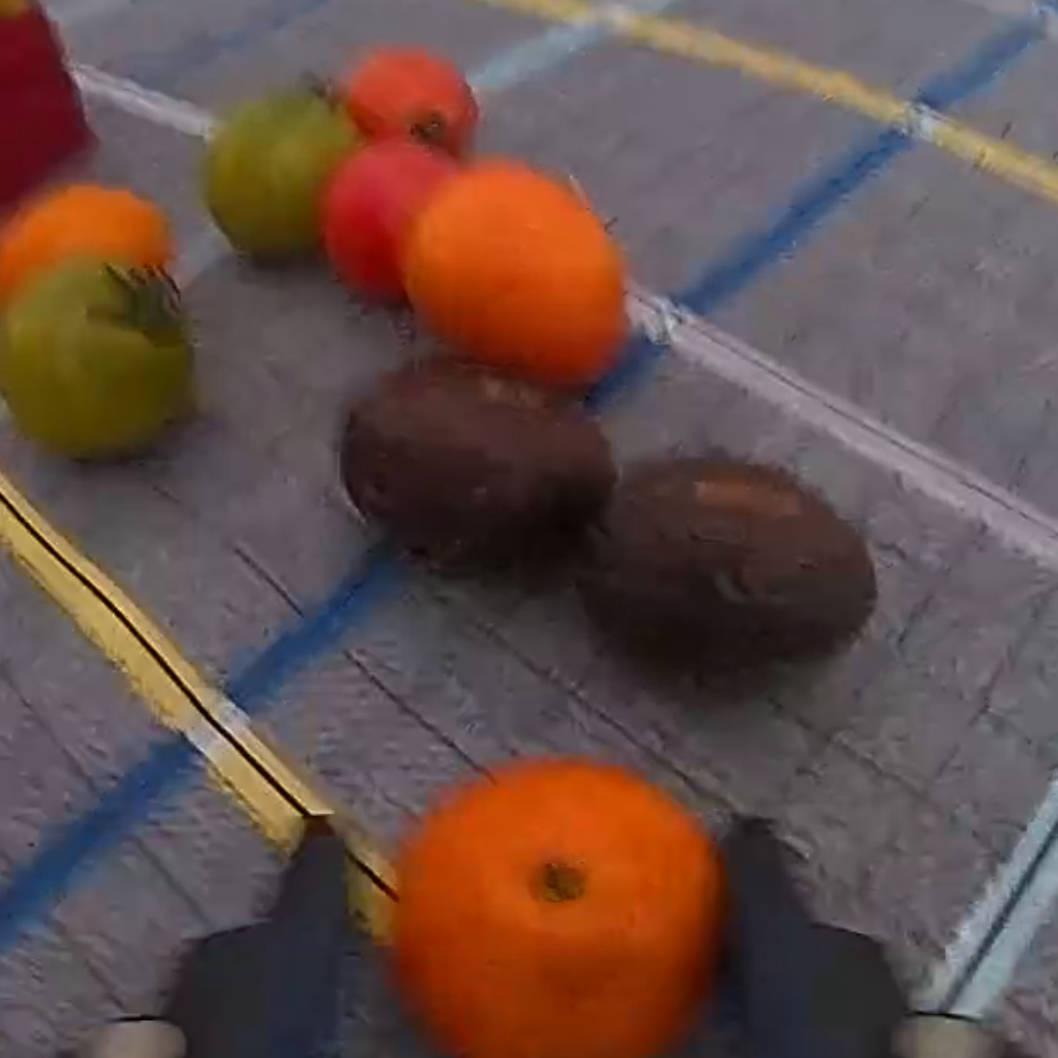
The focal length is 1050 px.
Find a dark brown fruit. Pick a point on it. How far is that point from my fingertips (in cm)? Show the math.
Where the fingertips would meet: pixel (538, 863), depth ≈ 12.9 cm
Dark brown fruit: pixel (465, 459), depth ≈ 14.2 cm
Forward = object depth - fingertip depth = 14.2 - 12.9 = 1.3 cm
Right of the fingertips ≈ -1.0 cm
Down from the fingertips ≈ -5.2 cm
Straight-line distance = √(forward² + right² + down²) = √(1.3² + (-1.0)² + (-5.2)²) = 5.5 cm
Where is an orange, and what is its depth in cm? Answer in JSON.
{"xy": [558, 922], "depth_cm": 10.0}
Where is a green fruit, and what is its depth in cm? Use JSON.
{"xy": [94, 359], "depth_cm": 16.5}
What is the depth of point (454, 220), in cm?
16.4
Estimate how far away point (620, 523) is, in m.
0.134
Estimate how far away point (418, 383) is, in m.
0.151
